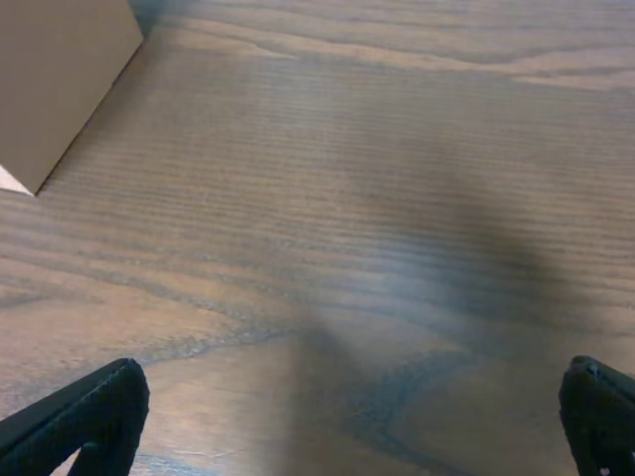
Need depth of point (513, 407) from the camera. 6.7 in.
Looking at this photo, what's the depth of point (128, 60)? 11.3 in.
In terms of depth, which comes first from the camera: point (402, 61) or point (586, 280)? Point (586, 280).
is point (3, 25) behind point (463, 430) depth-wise Yep.
